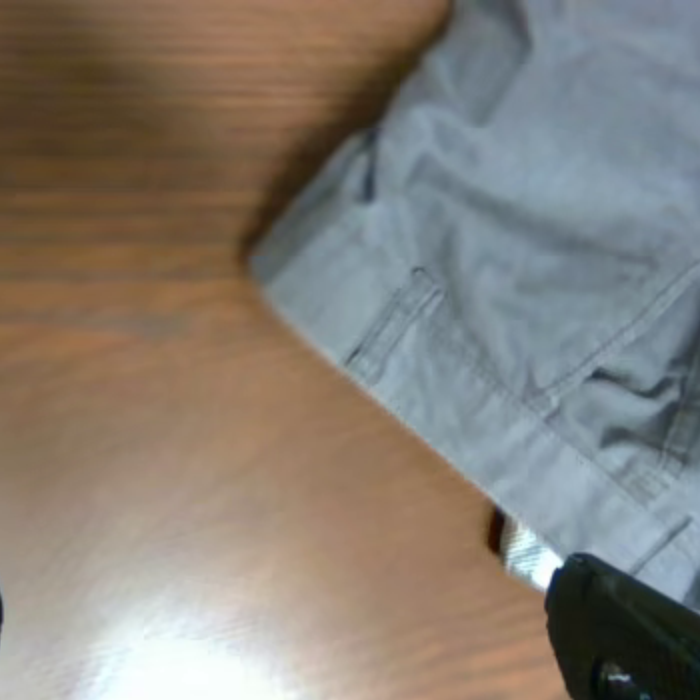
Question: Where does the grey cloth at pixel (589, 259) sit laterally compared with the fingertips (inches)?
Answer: right: 5.5 in

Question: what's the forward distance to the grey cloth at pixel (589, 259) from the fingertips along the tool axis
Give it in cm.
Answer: roughly 21.0 cm

